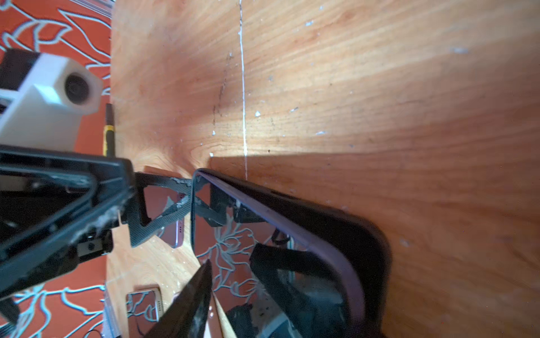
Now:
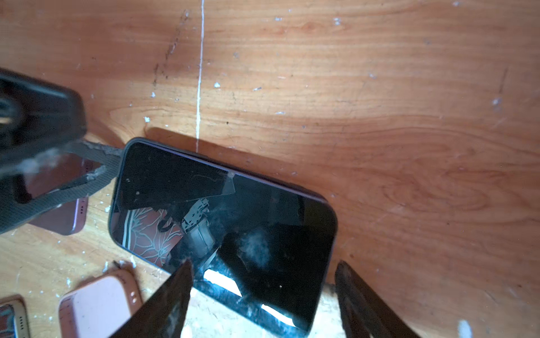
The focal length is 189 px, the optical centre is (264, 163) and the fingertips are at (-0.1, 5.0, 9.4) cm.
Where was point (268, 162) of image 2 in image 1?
[312, 193]
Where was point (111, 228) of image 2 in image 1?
[193, 247]
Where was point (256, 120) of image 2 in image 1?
[296, 145]
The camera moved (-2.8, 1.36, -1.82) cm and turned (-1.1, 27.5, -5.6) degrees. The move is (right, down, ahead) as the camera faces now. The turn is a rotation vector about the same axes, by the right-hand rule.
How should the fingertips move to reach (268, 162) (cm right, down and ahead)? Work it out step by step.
Match in image 1: (312, 193)
Lens distortion: small
With the camera's turn undone = (312, 193) rotated by (1.1, -27.5, 5.6) degrees = (217, 189)
Parallax in x = 217 - 268 = -51 px
Pixels from centre = 217 - 264 = -47 px
Depth = (focal length * move right - pixels from centre * move ahead) / parallax = (189 * (-2.8) - (-47) * (-1.82)) / (-51) = (-529.2 - 85.54) / (-51) = -614.74 / (-51) = 12.1 cm
Right of the camera = (x - centre x) * depth / focal length = (268 - 264) * 12.1 / 189 = 0.3 cm
Down from the camera = (y - centre y) * depth / focal length = (162 - 163) * 12.1 / 189 = -0.1 cm
From the fingertips = (right, down, depth) - fingertips = (0.3, -0.1, 12.1) - (-0.1, 5.0, 9.4) = (0.4, -5.1, 2.7) cm
Between the fingers? no
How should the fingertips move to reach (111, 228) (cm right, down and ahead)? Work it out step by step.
Match in image 1: (193, 247)
Lens distortion: small
With the camera's turn undone = (193, 247) rotated by (1.1, -27.5, 5.6) degrees = (42, 261)
Parallax in x = 42 - 111 = -69 px
Pixels from centre = 42 - 264 = -222 px
Depth = (focal length * move right - pixels from centre * move ahead) / parallax = (189 * (-2.8) - (-222) * (-1.82)) / (-69) = (-529.2 - 404.04) / (-69) = -933.24 / (-69) = 13.5 cm
Right of the camera ~ -10.9 cm
Down from the camera ~ 4.4 cm
From the fingertips = (right, down, depth) - fingertips = (-10.9, 4.4, 13.5) - (-0.1, 5.0, 9.4) = (-10.8, -0.6, 4.1) cm
Between the fingers? no
